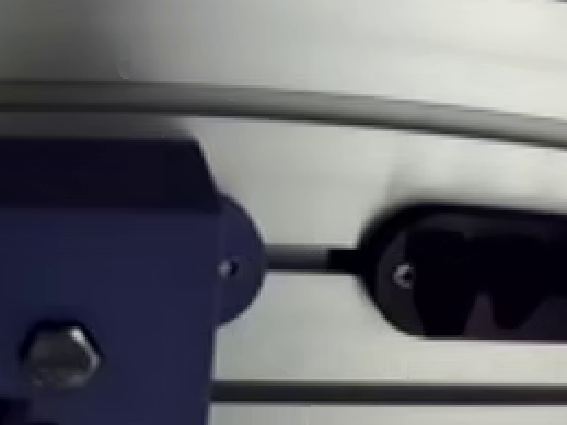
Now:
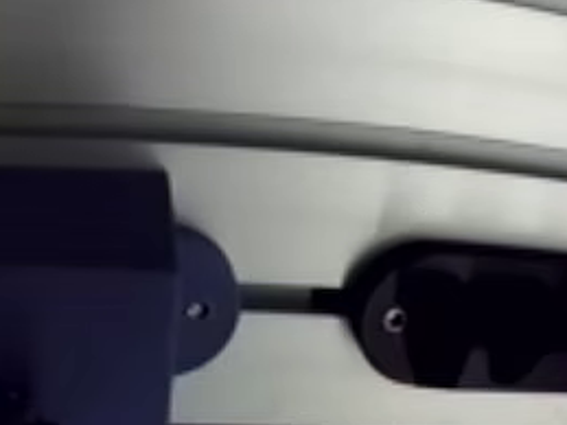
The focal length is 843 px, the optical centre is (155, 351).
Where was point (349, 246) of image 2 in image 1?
[361, 209]
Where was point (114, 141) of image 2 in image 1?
[151, 115]
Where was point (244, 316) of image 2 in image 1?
[268, 275]
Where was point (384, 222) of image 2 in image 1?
[392, 187]
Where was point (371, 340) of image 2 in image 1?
[384, 294]
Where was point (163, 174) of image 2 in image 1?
[195, 144]
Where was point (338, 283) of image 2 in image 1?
[352, 244]
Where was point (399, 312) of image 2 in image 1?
[408, 268]
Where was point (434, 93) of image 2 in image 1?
[434, 69]
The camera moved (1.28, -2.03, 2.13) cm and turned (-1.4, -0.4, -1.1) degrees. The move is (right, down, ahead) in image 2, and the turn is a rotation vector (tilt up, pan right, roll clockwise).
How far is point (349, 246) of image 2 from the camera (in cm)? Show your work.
Same point in image 1: (361, 209)
Lens distortion: too large to triangulate
Estimated depth ≈ 23.9 cm
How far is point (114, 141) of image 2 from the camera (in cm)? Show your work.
Same point in image 1: (151, 115)
Lens distortion: too large to triangulate
Estimated depth ≈ 22.4 cm
